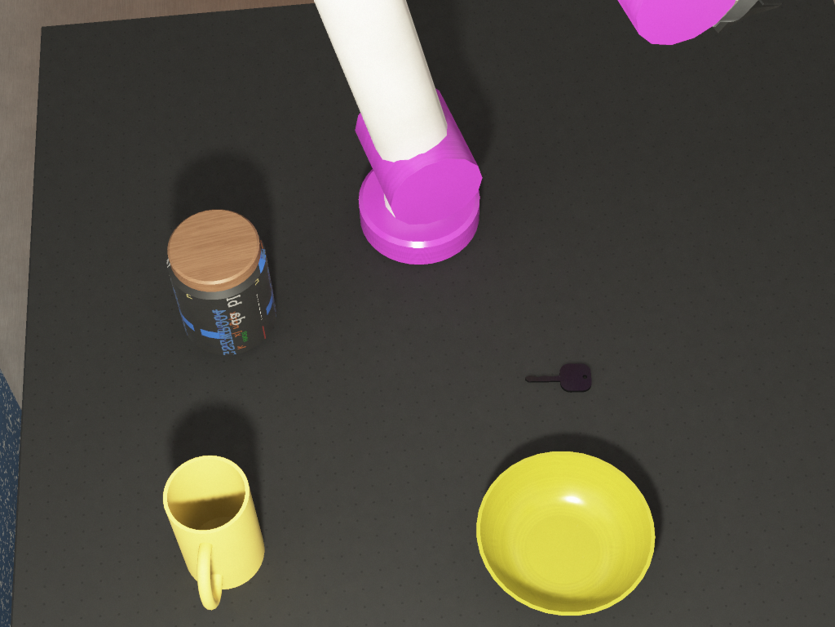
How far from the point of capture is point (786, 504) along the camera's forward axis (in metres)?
1.23

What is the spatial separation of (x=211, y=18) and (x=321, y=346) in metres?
0.43

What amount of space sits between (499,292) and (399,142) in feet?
0.62

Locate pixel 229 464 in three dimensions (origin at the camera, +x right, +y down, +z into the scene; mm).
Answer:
(-146, 117, 1136)

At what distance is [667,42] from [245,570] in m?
0.53

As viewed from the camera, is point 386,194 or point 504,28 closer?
point 386,194

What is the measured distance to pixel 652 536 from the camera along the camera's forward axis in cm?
117.1

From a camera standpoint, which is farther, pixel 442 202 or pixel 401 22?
pixel 442 202

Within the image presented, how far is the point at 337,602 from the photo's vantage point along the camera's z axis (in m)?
1.19

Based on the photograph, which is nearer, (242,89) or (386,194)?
(386,194)

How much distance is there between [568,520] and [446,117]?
37.0 cm

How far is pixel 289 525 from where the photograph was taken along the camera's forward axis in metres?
1.23

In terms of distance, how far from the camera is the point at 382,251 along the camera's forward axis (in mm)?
1365

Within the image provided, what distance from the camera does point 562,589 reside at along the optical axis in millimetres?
1188

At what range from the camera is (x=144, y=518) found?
1.23 meters

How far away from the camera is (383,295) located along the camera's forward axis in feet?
4.43

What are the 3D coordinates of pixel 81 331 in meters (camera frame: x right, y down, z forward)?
(-0.307, 0.017, 1.335)
